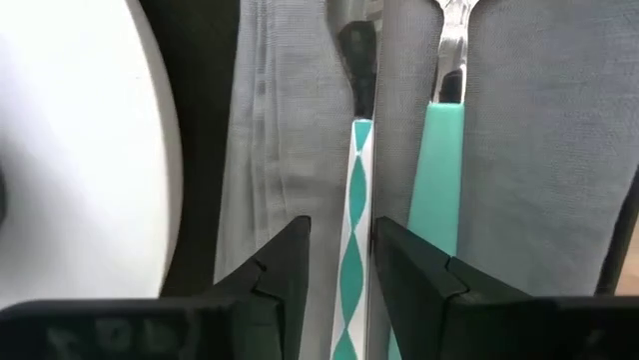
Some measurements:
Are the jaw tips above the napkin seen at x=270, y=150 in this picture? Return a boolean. False
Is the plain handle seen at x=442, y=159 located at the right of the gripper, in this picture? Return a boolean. True
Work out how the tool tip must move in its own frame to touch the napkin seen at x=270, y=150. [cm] left: 2.8, then up: 2.4, then forward: 1.6
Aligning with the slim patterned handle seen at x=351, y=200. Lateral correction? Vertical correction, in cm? right: 0.1, then up: 1.1
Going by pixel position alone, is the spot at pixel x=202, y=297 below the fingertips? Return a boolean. True
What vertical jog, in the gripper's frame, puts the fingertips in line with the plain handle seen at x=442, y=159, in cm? up: 2.7
